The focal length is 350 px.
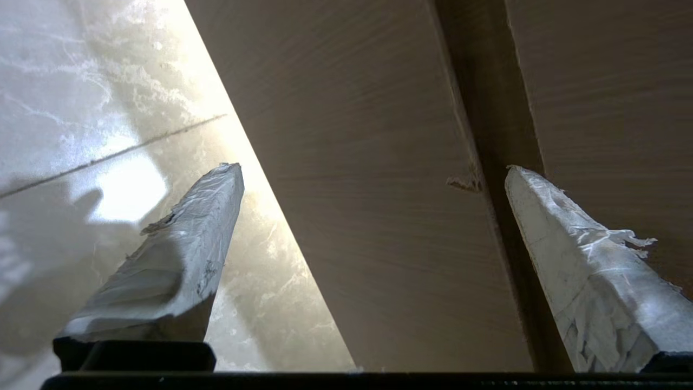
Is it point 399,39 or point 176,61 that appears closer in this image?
point 399,39

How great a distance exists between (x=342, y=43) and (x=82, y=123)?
0.403m

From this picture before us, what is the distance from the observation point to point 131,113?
442mm

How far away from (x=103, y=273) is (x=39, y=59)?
0.258 m

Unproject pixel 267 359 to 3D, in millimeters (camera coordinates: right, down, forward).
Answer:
(-129, 266, 561)

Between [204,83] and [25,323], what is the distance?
357 mm

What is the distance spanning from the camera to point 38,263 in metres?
0.391

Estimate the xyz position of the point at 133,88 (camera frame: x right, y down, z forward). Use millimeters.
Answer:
(-275, -137, 443)

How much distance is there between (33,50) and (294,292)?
1.518 ft

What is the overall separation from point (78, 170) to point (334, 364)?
511 mm

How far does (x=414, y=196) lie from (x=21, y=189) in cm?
44.9

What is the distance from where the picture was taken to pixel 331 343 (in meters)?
0.637

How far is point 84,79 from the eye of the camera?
0.414 m

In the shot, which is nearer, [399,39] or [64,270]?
[399,39]

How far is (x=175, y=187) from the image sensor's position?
0.471 metres

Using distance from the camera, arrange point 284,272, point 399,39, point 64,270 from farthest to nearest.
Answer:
1. point 284,272
2. point 64,270
3. point 399,39

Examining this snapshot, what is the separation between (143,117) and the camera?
1.476 feet

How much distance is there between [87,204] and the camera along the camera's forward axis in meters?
0.415

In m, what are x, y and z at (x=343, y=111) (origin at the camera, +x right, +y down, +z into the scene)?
(-0.002, -0.044, 0.185)

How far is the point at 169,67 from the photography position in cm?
46.7

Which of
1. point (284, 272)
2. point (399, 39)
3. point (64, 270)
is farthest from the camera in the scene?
point (284, 272)

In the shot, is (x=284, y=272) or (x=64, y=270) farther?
(x=284, y=272)

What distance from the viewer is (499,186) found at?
0.145m
